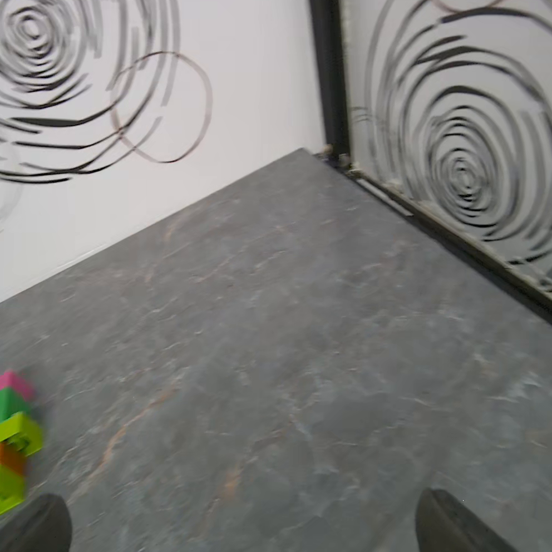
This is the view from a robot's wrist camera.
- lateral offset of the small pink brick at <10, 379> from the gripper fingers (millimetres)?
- Around 228 mm left.
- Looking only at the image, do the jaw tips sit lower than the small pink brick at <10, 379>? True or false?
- True.
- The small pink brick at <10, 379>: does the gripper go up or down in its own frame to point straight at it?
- It's down in the gripper's frame.
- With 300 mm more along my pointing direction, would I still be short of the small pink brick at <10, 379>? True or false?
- false
